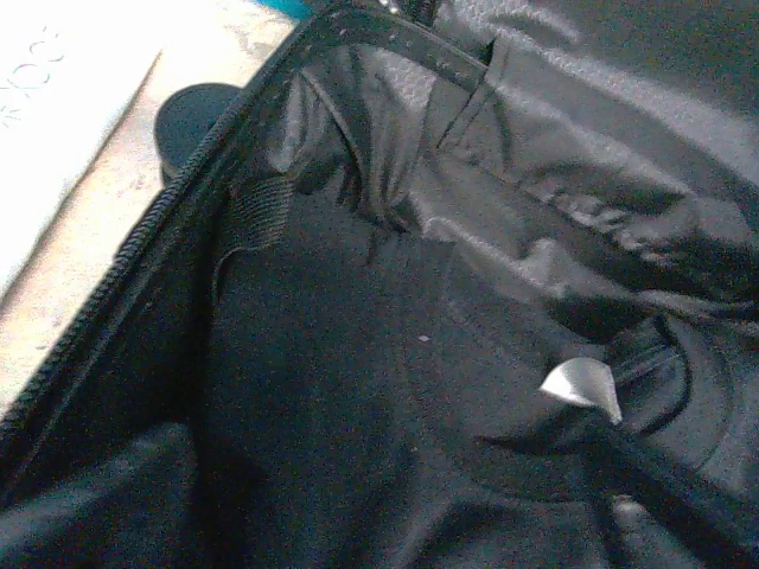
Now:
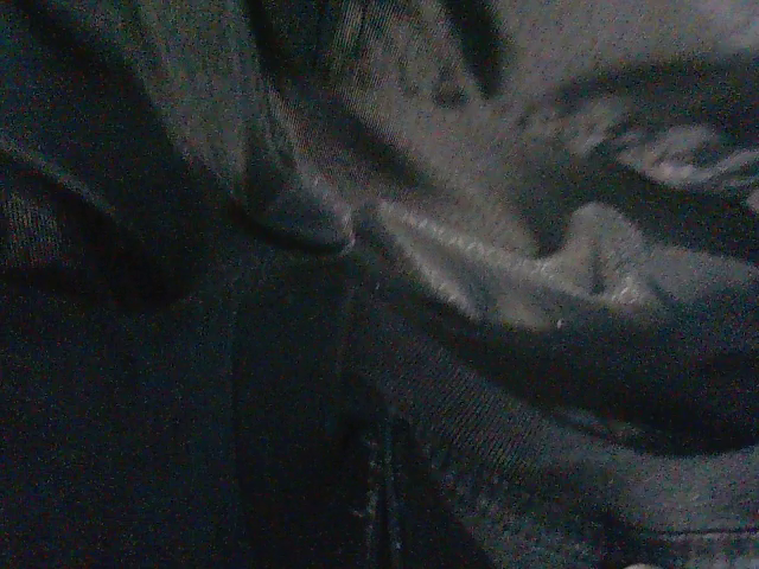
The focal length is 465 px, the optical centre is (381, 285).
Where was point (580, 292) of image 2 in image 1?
[538, 283]
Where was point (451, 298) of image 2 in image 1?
[474, 270]
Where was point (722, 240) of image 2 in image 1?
[608, 264]
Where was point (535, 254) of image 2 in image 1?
[516, 259]
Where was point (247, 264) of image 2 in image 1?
[384, 228]
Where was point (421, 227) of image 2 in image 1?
[462, 233]
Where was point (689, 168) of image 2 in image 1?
[589, 216]
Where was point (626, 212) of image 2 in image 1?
[562, 242]
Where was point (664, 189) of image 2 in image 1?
[579, 227]
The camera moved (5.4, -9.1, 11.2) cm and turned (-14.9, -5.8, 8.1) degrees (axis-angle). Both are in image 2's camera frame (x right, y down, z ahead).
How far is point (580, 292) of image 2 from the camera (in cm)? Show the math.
Match in image 1: (538, 283)
Lens distortion: small
With the camera's turn undone = (538, 283) rotated by (14.9, 5.8, -8.1) degrees = (590, 129)
Shift in y = 129 - 292 = -163 px
Pixels from centre = 129 - 285 = -156 px
Depth = (focal length · move down - pixels from centre · move ahead) / shift = (465 · (-9.1) - (-156) · 11.2) / (-163) = (-4231.5 - (-1747.2)) / (-163) = -2484.3 / (-163) = 15.2 cm
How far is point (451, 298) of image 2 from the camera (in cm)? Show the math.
Match in image 1: (474, 270)
Lens distortion: small
With the camera's turn undone = (474, 270) rotated by (14.9, 5.8, -8.1) degrees = (518, 125)
Shift in y = 125 - 298 = -173 px
Pixels from centre = 125 - 285 = -160 px
Depth = (focal length · move down - pixels from centre · move ahead) / shift = (465 · (-9.1) - (-160) · 11.2) / (-173) = (-4231.5 - (-1792)) / (-173) = -2439.5 / (-173) = 14.1 cm
